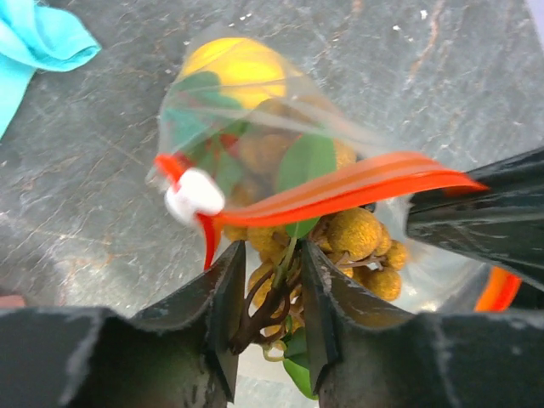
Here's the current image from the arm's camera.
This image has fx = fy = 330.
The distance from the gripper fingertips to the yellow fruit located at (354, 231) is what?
0.038 m
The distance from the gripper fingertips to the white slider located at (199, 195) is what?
0.049 m
